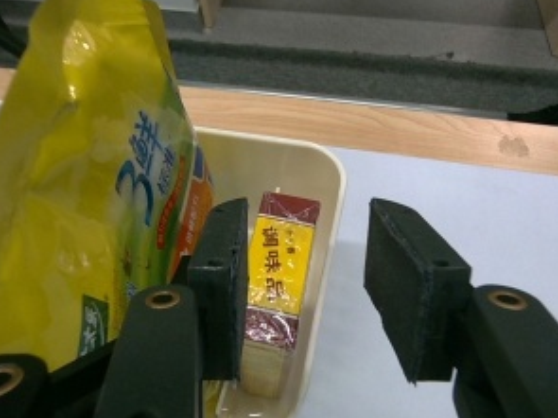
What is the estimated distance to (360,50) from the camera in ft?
4.38

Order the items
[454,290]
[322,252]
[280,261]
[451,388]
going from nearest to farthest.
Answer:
[454,290]
[280,261]
[322,252]
[451,388]

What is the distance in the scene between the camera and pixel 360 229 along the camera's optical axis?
0.29 m

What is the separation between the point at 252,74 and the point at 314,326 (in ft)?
4.02

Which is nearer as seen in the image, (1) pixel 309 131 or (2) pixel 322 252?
(2) pixel 322 252

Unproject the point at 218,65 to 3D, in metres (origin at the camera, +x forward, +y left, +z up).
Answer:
(1.326, 0.197, 0.467)

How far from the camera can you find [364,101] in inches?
47.90

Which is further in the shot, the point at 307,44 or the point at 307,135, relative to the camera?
the point at 307,44

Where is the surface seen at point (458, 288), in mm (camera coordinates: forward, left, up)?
(71, -31, -14)

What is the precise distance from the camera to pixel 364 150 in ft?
1.17

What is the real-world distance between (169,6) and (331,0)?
0.58 m

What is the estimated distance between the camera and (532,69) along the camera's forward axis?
125.8 centimetres

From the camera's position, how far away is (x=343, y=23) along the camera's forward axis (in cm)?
140.9

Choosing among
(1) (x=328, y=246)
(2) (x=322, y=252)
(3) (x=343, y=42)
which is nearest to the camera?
(1) (x=328, y=246)

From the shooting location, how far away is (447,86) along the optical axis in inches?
48.62

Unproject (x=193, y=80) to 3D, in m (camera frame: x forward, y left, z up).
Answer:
(1.295, 0.270, 0.408)

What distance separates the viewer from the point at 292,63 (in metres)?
1.31

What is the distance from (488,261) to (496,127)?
15.1 cm

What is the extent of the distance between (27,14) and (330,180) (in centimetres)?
162.3

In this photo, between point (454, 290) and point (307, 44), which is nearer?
point (454, 290)

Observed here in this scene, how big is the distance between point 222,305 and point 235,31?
4.883 ft

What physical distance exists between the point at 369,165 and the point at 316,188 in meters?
0.11

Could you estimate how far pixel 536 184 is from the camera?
31.0 cm
